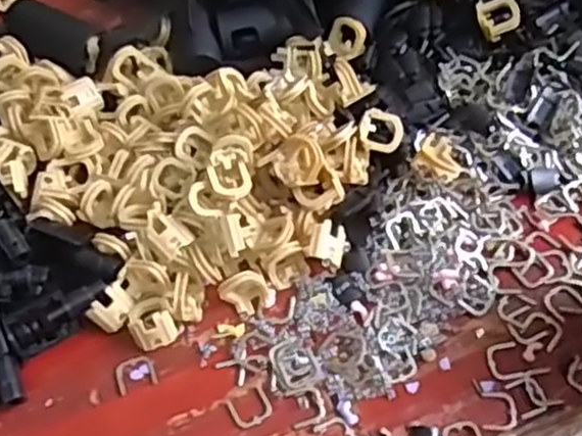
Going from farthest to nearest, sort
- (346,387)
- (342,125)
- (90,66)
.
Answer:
(90,66) → (342,125) → (346,387)

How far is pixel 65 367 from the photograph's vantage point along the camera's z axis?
0.399 meters

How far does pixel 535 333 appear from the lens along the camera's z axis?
39.7 centimetres

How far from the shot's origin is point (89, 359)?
40.0 cm

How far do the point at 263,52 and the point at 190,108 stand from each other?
0.226 feet

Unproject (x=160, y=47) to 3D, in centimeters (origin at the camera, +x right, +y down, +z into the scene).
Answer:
(-8.0, -10.5, 48.5)

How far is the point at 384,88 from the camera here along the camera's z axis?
446mm

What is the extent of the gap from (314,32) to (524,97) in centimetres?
13.1

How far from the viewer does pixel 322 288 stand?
0.411 meters

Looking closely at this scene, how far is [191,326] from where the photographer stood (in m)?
0.407

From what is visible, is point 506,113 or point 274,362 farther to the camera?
point 506,113

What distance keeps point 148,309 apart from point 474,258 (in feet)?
0.573

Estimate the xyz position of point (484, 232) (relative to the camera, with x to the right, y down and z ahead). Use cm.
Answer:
(10.7, 0.8, 42.5)

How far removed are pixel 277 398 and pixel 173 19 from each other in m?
0.243

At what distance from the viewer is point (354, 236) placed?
16.68 inches

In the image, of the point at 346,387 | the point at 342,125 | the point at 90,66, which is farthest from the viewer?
the point at 90,66

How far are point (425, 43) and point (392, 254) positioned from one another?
13.7 centimetres

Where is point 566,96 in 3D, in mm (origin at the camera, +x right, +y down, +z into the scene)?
(161, -71, 449)

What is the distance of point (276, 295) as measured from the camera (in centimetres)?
41.3

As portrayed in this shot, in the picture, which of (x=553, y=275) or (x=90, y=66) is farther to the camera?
(x=90, y=66)

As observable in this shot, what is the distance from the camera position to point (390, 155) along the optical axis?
43.3 centimetres

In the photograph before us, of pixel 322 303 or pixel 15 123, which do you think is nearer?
pixel 322 303

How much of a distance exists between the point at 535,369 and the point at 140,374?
19.8 cm
